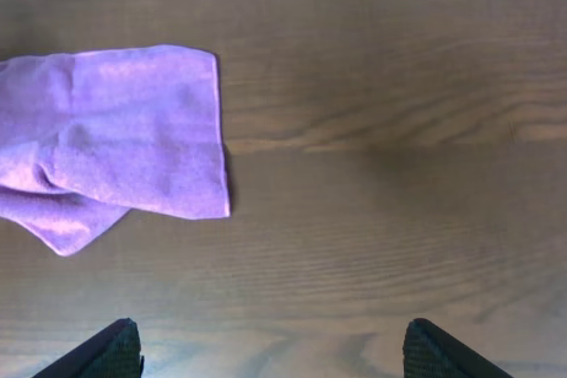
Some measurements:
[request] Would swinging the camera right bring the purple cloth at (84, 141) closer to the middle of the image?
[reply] No.
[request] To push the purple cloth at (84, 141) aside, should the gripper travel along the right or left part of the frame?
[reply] Left.
